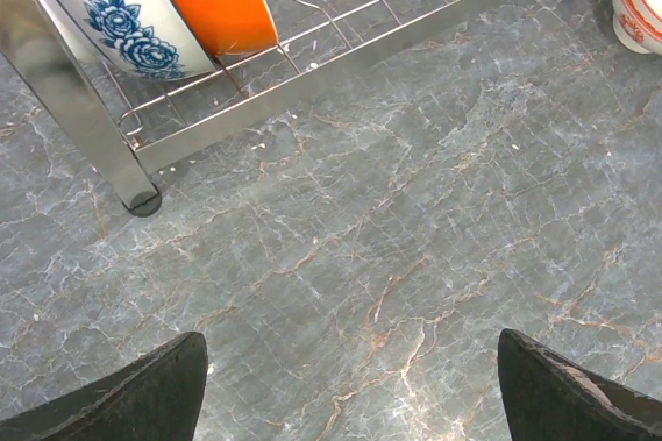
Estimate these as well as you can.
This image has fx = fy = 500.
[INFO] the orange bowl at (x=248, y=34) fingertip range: 18.5 cm.
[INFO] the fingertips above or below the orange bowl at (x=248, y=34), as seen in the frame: Below.
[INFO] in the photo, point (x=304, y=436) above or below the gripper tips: Below.
